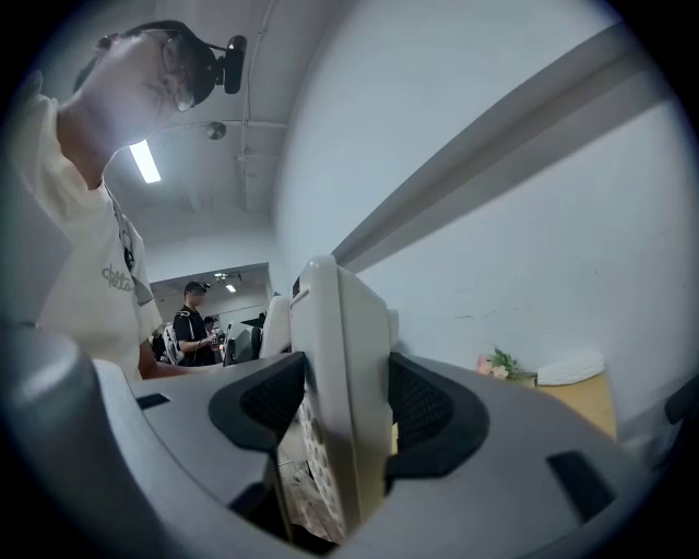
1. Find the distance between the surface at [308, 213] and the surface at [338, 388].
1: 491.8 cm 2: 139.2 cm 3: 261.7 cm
2
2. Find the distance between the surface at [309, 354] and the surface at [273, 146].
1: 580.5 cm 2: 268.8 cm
2
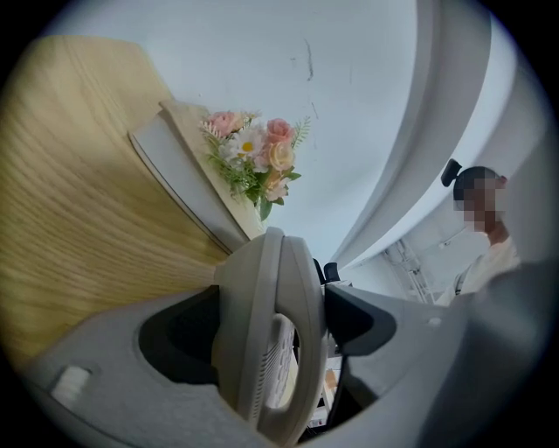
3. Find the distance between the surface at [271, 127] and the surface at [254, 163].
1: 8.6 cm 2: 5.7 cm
2
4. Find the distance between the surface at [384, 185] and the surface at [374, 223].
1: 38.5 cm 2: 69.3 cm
1
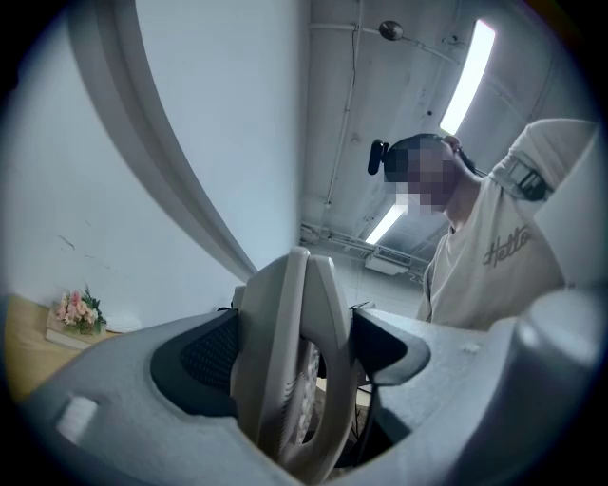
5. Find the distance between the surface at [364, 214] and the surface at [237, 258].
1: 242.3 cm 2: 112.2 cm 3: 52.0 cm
1
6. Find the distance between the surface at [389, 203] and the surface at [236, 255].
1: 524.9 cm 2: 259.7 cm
2
